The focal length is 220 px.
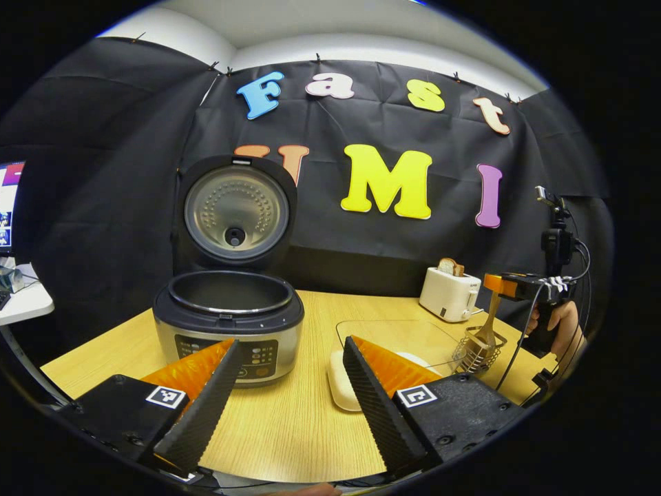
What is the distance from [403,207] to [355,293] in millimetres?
393

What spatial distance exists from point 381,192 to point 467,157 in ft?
1.41

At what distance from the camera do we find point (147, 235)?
0.63 meters

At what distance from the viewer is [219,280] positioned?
339mm

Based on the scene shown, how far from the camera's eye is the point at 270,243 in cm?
38.0

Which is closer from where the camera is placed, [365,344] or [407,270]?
[365,344]

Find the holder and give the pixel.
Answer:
[478, 350]

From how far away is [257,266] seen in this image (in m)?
0.39

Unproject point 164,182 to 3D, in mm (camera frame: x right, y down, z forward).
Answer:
(-675, -318, 673)

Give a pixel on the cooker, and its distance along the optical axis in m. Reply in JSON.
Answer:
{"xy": [229, 324], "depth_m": 0.200}

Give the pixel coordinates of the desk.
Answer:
(284, 427)

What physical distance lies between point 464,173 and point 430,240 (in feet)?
1.11

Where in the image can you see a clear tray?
[401,331]

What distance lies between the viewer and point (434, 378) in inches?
3.24

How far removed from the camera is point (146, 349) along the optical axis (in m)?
0.23

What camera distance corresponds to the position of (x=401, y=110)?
0.70 meters

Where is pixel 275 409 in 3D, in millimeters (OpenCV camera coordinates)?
(-59, 238, 201)

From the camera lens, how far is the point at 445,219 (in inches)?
28.01

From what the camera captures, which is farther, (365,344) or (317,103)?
(317,103)

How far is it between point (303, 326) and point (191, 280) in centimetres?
29.1
